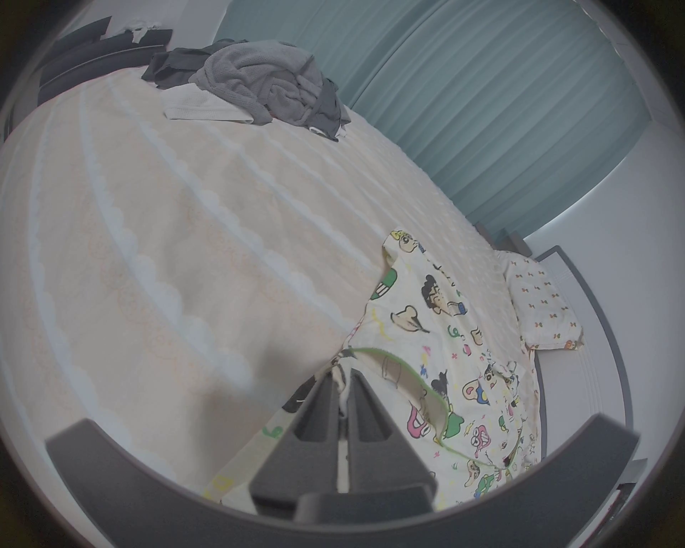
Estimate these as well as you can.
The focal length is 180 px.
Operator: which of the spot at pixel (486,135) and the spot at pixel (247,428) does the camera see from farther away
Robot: The spot at pixel (486,135)
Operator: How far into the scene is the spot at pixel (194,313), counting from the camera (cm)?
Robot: Approximately 9.3 cm
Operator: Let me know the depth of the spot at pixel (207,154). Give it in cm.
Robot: Approximately 15.4 cm
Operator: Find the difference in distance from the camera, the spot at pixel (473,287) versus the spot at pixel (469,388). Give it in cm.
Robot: Approximately 20.6 cm
